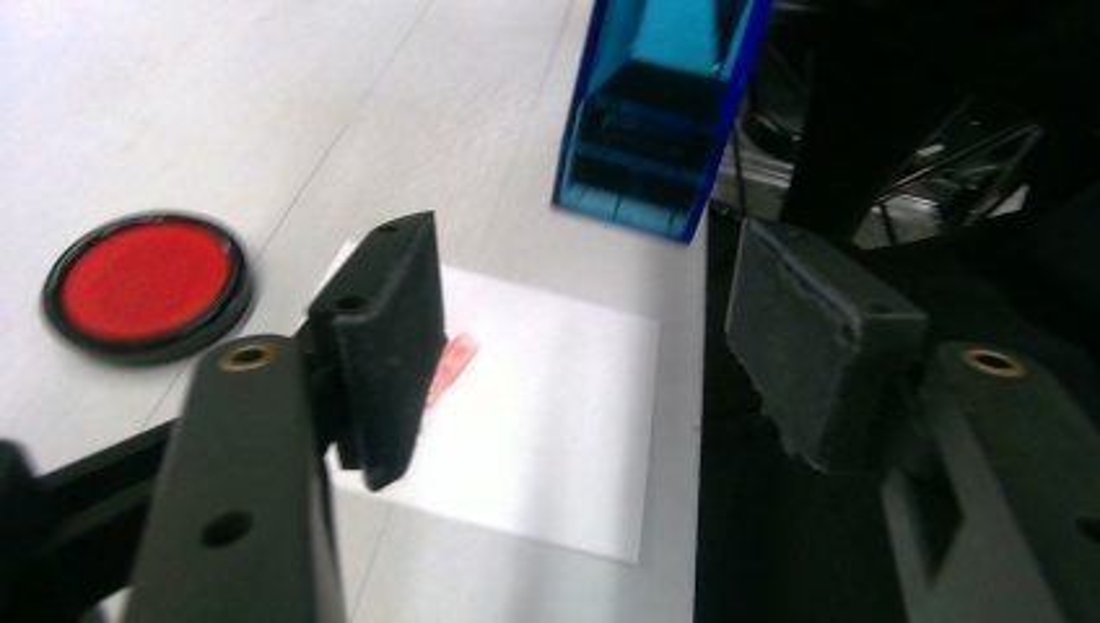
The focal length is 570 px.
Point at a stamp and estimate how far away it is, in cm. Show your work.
Pixel: (657, 118)
Endpoints: (577, 85), (733, 124)
Apparent size = √((733 - 577)² + (124 - 85)²) = 161 px
True size ≈ 3.1 cm
Depth = focal length · true size / apparent size = 570 · 3.1 / 161 = 11.0 cm
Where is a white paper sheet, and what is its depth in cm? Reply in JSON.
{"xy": [546, 416], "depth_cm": 22.2}
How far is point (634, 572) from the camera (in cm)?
19.4
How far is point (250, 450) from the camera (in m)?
0.06
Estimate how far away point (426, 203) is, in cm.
27.6
